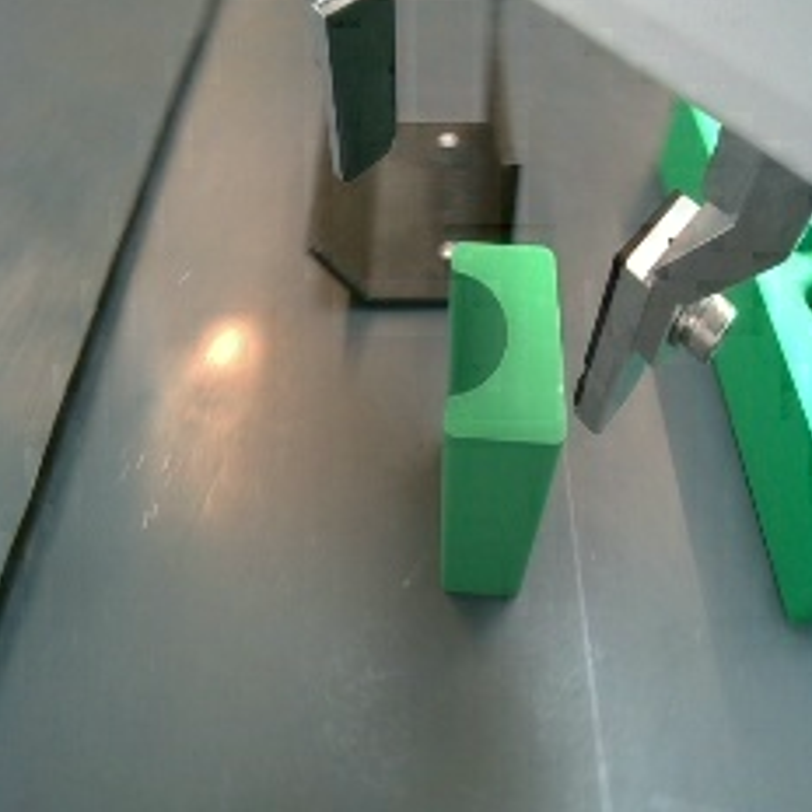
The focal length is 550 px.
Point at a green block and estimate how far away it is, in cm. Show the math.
Position in the image: (505, 414)
Endpoints: (445, 417), (564, 421)
Span in pixels = √((564 − 445)² + (421 − 417)²) = 119 px
Actual span ≈ 3.4 cm
Distance from the camera = focal length × actual span ÷ span in pixels = 550 × 3.4 ÷ 119 = 15.7 cm
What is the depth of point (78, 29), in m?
0.34
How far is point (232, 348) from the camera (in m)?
0.29
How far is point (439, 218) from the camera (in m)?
0.33
